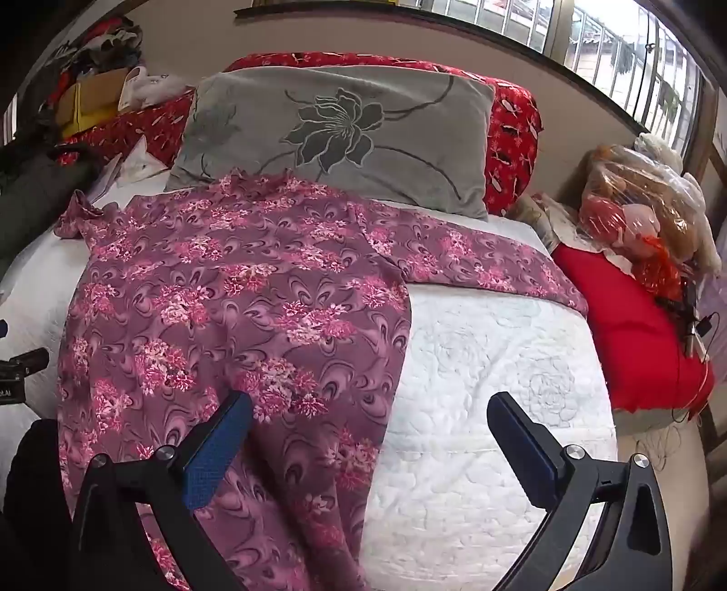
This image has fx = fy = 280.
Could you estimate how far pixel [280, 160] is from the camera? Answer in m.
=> roughly 0.417 m
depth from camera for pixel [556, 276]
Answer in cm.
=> roughly 38.3 cm
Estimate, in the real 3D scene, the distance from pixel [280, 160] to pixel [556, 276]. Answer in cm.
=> roughly 50.7 cm
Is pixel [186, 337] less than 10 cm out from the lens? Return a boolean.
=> false
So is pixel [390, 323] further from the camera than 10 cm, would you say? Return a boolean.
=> true
